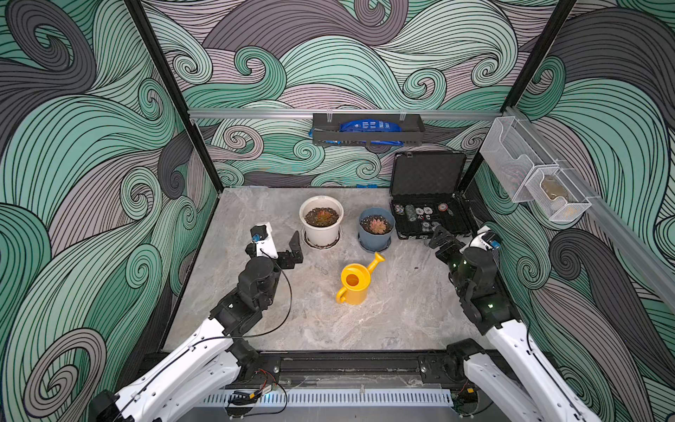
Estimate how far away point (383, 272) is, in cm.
94.8
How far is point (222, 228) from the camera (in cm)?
108.1
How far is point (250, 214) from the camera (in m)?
1.134
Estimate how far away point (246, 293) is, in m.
0.522
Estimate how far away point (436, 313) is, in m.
0.857
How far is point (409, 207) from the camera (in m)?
1.104
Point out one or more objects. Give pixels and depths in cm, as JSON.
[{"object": "blue-grey flower pot", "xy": [377, 243], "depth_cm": 96.8}, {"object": "pink succulent in blue pot", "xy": [377, 226], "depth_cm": 95.8}, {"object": "open black tool case", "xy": [425, 185], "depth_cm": 112.3}, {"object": "red-green succulent in white pot", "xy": [319, 217], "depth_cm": 97.9}]
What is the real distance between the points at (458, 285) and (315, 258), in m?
0.539
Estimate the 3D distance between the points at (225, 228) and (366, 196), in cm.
64.6
